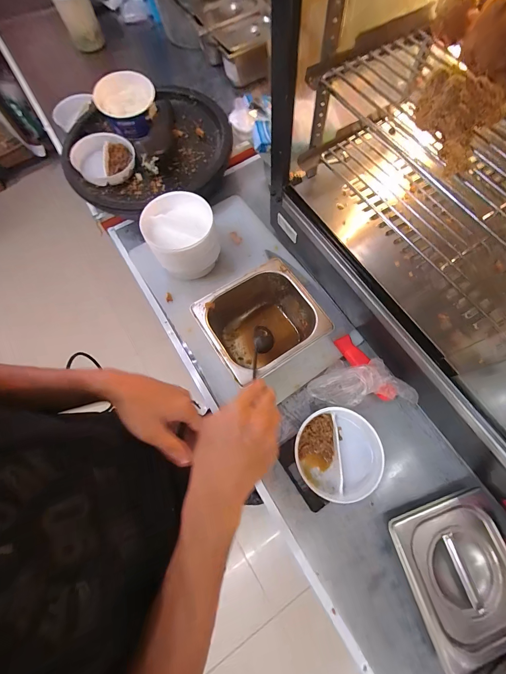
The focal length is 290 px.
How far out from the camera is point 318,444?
45.3 cm

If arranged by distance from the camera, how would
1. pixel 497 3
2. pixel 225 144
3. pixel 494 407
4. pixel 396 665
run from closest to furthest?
pixel 497 3, pixel 396 665, pixel 494 407, pixel 225 144

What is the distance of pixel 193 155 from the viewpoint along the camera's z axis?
64.8 centimetres

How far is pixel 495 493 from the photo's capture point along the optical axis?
43.9 cm

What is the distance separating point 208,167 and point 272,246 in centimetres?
22.1

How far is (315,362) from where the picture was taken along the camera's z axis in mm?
528

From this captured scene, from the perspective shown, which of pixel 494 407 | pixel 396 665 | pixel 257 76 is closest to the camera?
pixel 396 665

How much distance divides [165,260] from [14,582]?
447 millimetres

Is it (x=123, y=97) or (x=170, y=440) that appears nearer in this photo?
(x=170, y=440)

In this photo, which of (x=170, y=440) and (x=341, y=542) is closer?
(x=170, y=440)

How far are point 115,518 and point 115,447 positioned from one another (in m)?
0.070

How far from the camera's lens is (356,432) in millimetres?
457

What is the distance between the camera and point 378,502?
446mm

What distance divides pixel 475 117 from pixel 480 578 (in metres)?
0.577

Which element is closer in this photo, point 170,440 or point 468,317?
point 170,440

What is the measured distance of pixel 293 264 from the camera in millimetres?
602

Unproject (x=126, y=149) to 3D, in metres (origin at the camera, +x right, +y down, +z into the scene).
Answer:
(-0.282, -0.420, 0.644)

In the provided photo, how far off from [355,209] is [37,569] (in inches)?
23.29

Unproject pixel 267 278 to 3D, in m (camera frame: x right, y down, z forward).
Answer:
(0.027, -0.104, 0.502)

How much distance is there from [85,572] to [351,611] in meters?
0.376

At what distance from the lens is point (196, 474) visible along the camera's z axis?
283 millimetres

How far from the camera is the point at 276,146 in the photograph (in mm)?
446

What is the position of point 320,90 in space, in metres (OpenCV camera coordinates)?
(0.092, -0.334, 0.379)
